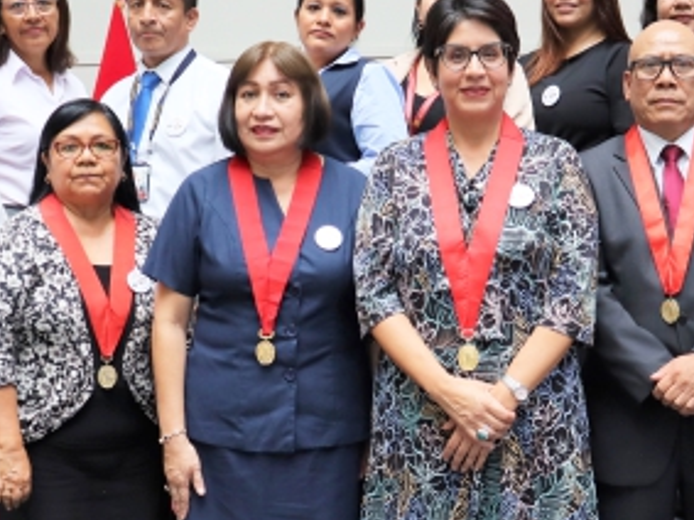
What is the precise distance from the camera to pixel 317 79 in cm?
257

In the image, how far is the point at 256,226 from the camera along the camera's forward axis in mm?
2468

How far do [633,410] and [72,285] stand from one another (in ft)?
4.06

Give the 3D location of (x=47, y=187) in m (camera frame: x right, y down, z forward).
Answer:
(-0.70, -0.17, 2.77)

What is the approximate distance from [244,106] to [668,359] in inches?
40.3

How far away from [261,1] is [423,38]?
4596mm

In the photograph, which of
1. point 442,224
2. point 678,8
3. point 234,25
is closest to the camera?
point 442,224

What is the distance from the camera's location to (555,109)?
3028mm

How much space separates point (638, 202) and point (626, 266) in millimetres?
137

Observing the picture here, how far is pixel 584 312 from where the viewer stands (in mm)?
2324

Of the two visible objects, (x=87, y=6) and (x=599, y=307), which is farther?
(x=87, y=6)

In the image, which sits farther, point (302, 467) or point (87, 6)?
point (87, 6)

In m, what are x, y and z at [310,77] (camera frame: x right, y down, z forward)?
(-0.08, -0.39, 2.53)

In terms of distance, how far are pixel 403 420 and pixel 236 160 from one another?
683mm

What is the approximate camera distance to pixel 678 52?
8.01ft

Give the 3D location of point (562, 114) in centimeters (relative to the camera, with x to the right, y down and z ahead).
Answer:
(55, -37, 301)

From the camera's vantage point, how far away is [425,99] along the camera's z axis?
3082 millimetres

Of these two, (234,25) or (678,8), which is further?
(234,25)

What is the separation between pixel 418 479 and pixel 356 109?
3.57ft

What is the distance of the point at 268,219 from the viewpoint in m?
2.50

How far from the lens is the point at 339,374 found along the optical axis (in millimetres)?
2465

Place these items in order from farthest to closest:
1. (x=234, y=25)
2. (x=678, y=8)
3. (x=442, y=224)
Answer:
(x=234, y=25) → (x=678, y=8) → (x=442, y=224)

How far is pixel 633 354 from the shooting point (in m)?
2.36
